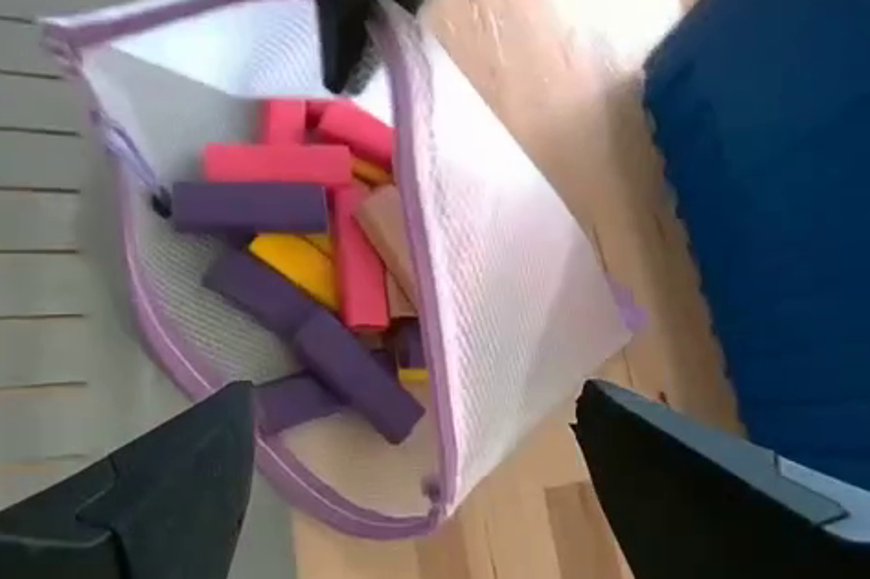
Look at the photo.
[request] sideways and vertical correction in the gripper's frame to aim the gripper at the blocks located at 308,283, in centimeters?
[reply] Move the gripper 4.3 cm to the left and 3.9 cm down.
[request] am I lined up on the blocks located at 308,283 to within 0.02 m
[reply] No.
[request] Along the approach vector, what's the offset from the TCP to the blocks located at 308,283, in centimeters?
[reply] Around 19.3 cm to go.
